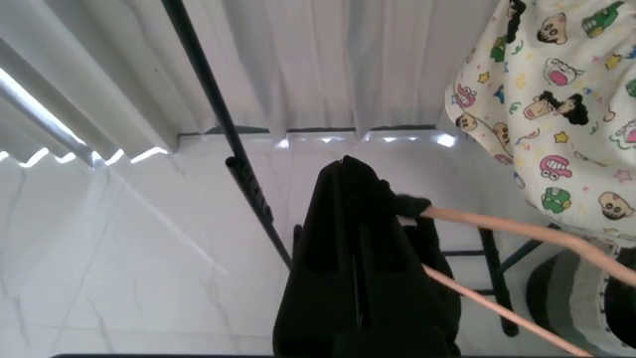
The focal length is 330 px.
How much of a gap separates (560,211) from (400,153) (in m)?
0.888

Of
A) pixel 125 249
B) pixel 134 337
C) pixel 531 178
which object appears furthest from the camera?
pixel 125 249

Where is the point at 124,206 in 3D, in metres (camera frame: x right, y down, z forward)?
(-0.866, 0.119, 1.442)

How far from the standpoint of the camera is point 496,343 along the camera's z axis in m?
1.035

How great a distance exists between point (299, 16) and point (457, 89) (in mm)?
723

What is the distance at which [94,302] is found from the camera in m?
1.227

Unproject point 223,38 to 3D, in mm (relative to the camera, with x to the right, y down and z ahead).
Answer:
(-338, -516, 1162)

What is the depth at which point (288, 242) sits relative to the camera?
129.0 cm

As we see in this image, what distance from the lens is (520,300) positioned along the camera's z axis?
42.85 inches

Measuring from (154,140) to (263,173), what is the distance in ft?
1.805

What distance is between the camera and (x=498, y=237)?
1.203 metres

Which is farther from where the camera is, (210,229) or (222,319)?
(210,229)

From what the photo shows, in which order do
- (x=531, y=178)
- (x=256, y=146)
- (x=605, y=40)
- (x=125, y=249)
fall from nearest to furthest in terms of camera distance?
1. (x=605, y=40)
2. (x=531, y=178)
3. (x=125, y=249)
4. (x=256, y=146)

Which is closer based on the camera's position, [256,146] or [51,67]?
[51,67]

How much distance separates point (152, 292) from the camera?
4.033 feet

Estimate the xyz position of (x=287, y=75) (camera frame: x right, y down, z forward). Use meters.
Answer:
(-0.121, -0.446, 1.364)

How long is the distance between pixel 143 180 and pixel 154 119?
11.57 inches

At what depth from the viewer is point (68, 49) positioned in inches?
44.63

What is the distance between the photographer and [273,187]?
4.706ft

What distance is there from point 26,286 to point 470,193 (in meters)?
1.857

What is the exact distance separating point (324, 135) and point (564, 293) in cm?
107.0

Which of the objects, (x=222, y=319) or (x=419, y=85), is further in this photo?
(x=419, y=85)

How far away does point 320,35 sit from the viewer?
1197 millimetres
